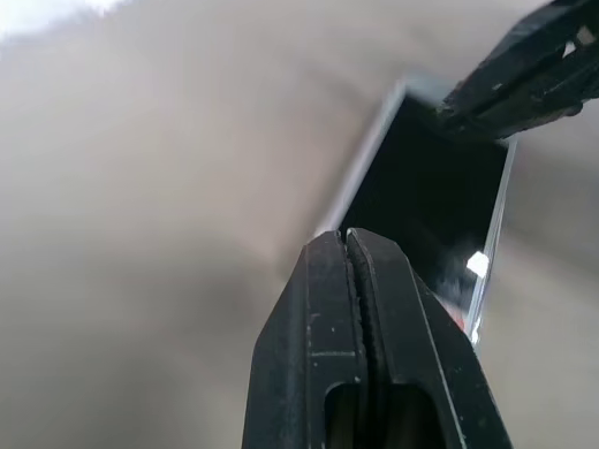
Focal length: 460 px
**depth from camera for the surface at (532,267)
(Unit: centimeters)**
15.8 centimeters

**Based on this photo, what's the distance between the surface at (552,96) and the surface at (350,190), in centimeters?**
7.0 centimeters

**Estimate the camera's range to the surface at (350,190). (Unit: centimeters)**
15.7 centimeters

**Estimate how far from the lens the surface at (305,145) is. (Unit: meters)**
0.167 meters

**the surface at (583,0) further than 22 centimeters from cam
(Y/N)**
N

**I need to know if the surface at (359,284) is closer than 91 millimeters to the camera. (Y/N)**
Y

